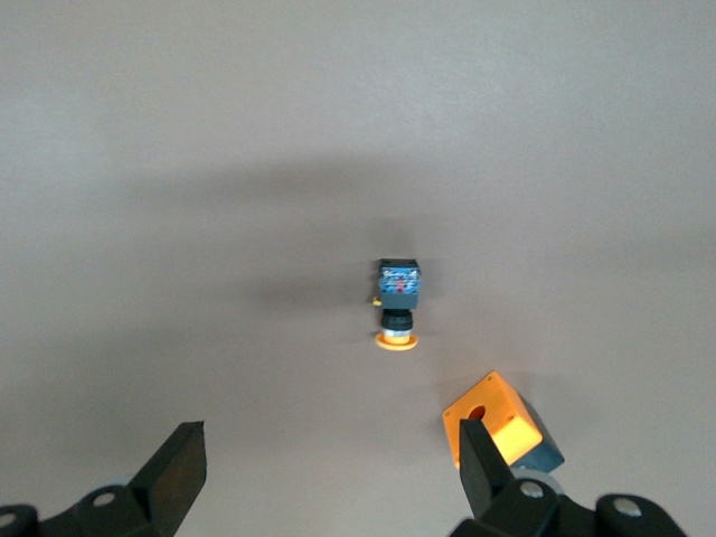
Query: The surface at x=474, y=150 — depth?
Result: 14.4 in
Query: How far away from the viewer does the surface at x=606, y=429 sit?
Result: 17.5 in
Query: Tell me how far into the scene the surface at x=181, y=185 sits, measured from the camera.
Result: 15.0 in
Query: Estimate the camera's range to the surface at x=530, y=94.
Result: 13.8 in
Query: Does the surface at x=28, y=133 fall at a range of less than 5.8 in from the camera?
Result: no
